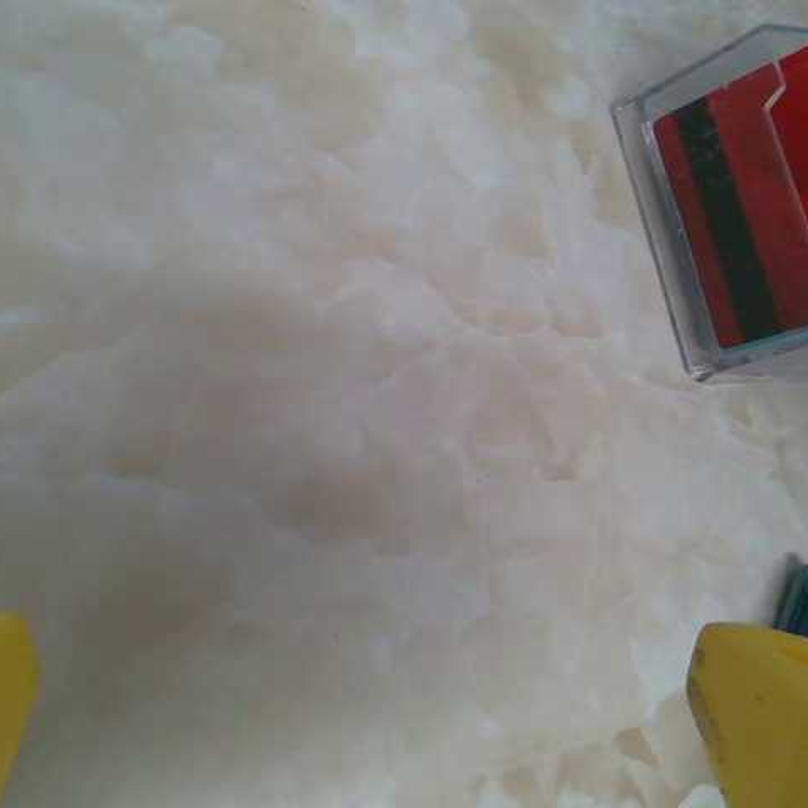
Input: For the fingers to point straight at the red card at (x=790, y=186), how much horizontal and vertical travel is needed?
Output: Right: 12.9 cm, up: 4.6 cm.
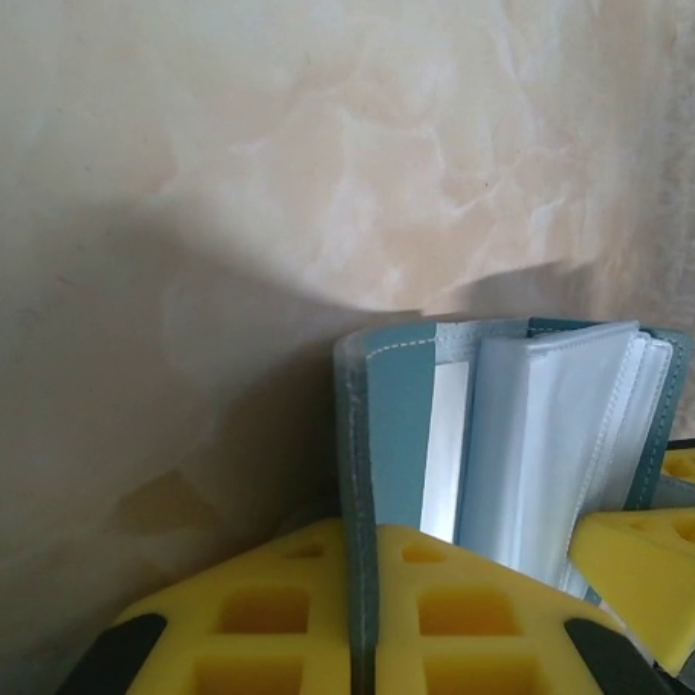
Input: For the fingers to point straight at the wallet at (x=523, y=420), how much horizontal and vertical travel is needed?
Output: Right: 3.1 cm, up: 0.4 cm.
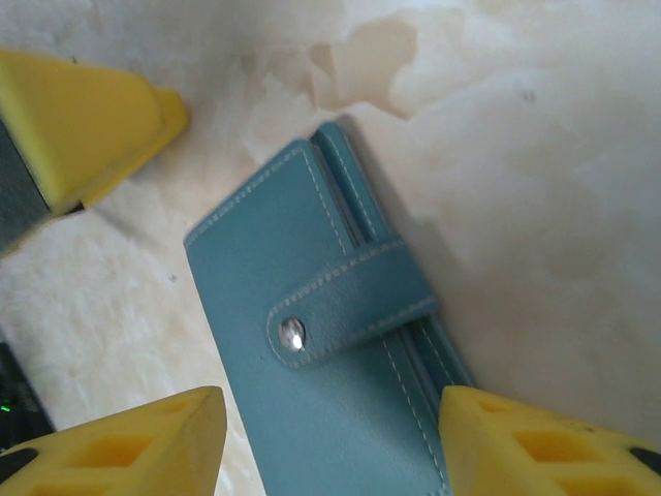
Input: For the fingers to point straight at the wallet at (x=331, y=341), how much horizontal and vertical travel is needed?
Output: Left: 0.0 cm, up: 0.5 cm.
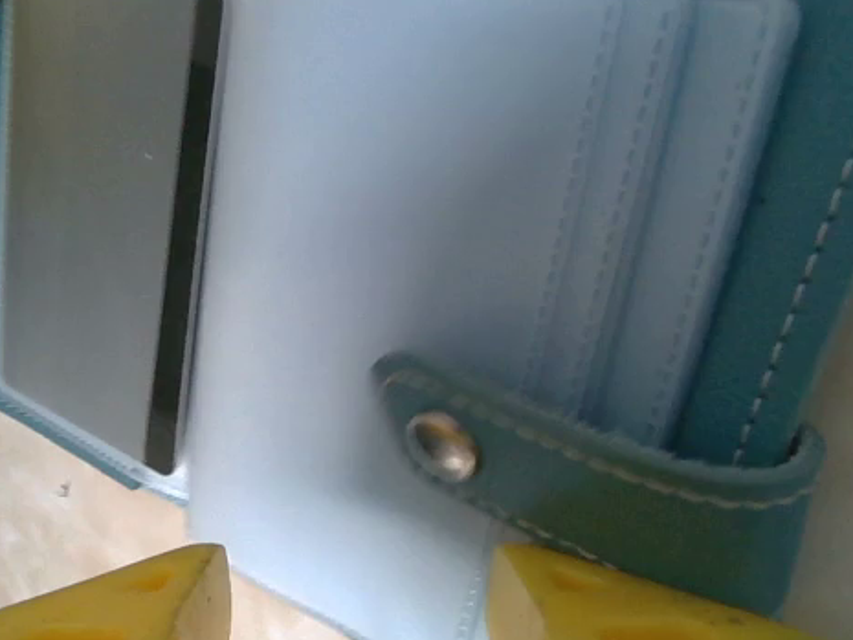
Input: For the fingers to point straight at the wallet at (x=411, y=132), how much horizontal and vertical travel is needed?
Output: Right: 0.6 cm, up: 5.4 cm.
